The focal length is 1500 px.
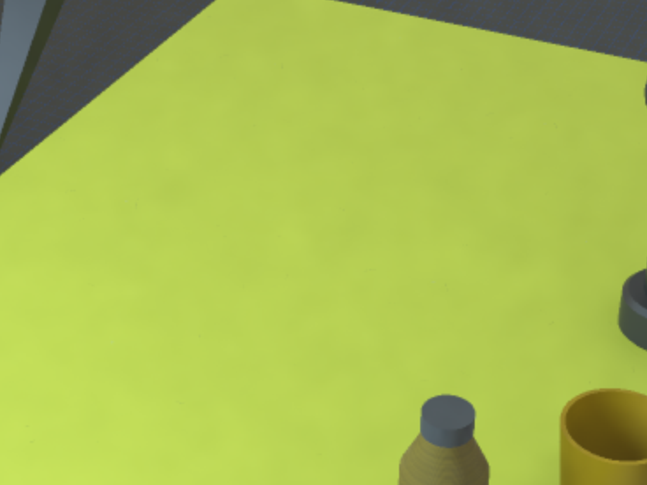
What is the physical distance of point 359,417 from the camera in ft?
3.384

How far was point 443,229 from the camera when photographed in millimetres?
1227

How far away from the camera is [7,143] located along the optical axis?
8.404ft

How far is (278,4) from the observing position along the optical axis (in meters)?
1.582

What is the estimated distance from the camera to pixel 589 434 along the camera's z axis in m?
0.909
